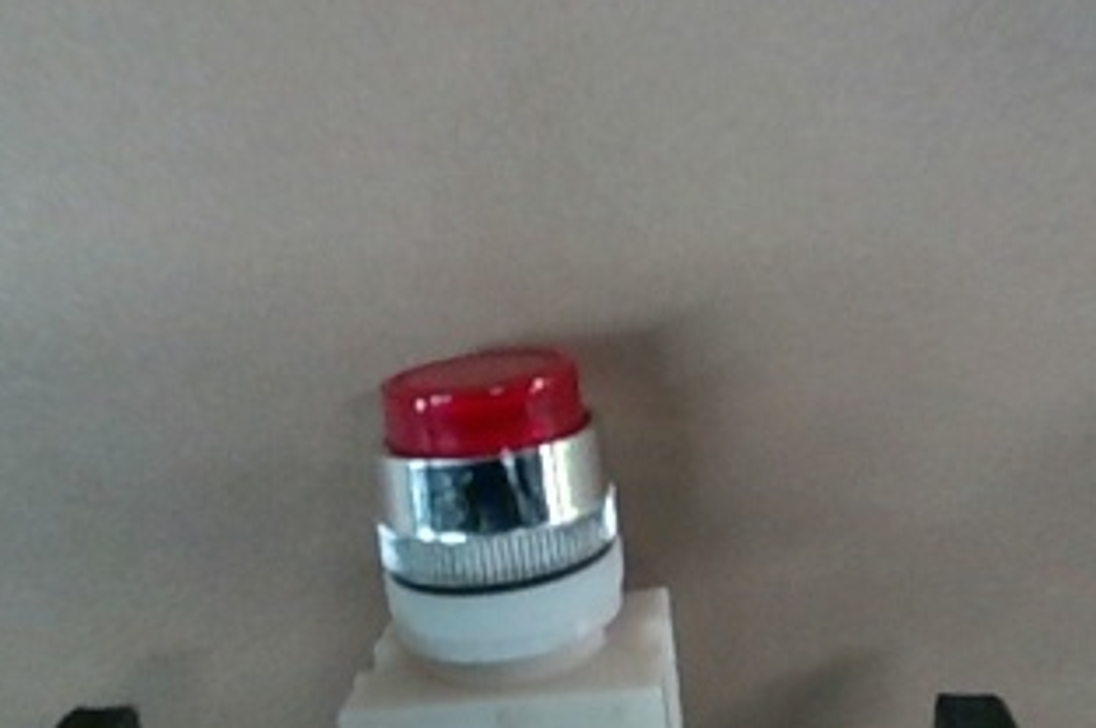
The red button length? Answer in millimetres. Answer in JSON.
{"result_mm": 23}
